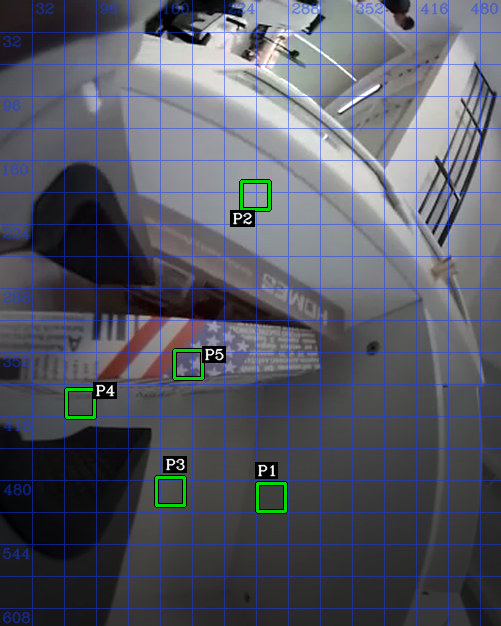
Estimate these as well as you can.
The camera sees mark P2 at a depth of 5.2 in.
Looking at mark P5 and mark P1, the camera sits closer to mark P5.
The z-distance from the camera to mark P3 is 7.9 in.
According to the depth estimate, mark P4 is 7.9 in from the camera.
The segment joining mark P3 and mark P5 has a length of 8.5 in.
